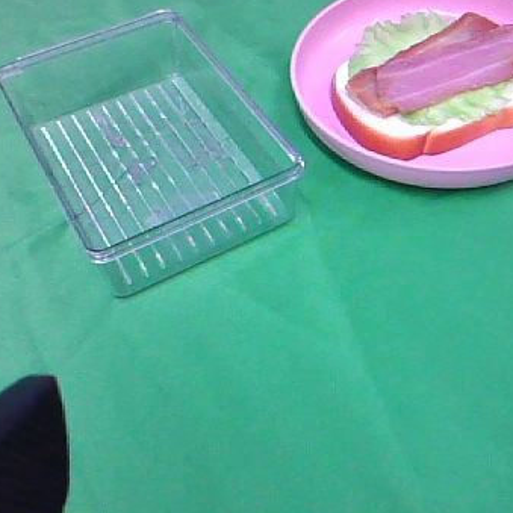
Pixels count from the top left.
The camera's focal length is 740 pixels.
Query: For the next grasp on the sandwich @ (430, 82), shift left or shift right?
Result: Right
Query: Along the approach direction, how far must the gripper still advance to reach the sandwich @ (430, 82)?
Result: 40.3 centimetres
